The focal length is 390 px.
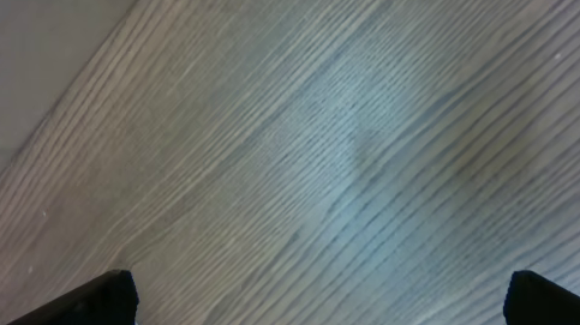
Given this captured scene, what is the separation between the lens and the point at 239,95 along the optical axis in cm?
33.7

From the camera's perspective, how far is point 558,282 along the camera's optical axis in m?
0.278

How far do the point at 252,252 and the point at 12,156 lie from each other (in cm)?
27.6

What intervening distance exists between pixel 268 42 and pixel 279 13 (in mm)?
25

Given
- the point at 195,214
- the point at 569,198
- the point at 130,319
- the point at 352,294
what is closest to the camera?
the point at 130,319

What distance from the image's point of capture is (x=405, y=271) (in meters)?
0.311

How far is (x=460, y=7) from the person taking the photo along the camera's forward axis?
27.8 centimetres

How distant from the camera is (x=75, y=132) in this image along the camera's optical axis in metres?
0.392

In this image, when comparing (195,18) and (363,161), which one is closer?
(363,161)

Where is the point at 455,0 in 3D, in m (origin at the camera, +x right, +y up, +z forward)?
(0.123, 0.121, 0.278)

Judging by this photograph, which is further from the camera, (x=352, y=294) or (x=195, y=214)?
(x=195, y=214)

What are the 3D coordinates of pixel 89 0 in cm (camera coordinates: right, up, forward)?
(-16.5, 13.4, 32.7)

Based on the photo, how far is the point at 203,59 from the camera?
1.127 feet

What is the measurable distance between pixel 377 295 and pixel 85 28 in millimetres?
340

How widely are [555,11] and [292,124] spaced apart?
0.692 ft

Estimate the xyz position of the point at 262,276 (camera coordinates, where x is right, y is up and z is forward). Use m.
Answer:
(-0.024, -0.101, 0.349)

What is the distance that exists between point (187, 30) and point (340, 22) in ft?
0.446

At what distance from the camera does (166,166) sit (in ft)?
1.201

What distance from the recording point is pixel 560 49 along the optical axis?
0.261m

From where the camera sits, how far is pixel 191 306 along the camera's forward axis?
1.228ft

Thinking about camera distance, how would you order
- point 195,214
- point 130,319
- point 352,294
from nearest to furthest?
point 130,319
point 352,294
point 195,214

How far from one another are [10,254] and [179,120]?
252 millimetres
